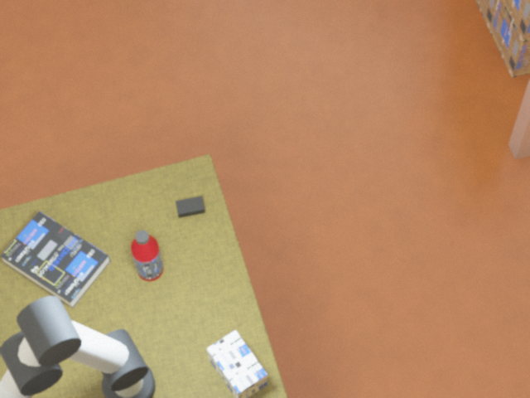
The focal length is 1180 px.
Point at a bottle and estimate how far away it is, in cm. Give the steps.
Pixel: (146, 256)
Edge pixels: (133, 259), (159, 252)
Size in the image = sqrt((159 - 133)**2 + (259 - 252)**2) = 27 px
Physical size ~ 6.2 cm
Distance from the camera = focal length * physical size / size in the image = 1180 * 6.2 / 27 = 271.0 cm
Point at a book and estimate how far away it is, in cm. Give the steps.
Pixel: (55, 259)
Edge pixels: (19, 234), (92, 282)
Size in the image = sqrt((92 - 19)**2 + (282 - 234)**2) = 87 px
Physical size ~ 21.5 cm
Distance from the camera = focal length * physical size / size in the image = 1180 * 21.5 / 87 = 291.6 cm
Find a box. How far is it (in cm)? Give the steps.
Pixel: (190, 206)
Edge pixels: (177, 209), (203, 204)
Size in the image = sqrt((203 - 177)**2 + (209 - 204)**2) = 26 px
Physical size ~ 6.2 cm
Distance from the camera = focal length * physical size / size in the image = 1180 * 6.2 / 26 = 281.4 cm
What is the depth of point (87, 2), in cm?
401.5
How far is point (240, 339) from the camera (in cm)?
262.1
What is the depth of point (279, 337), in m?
3.435
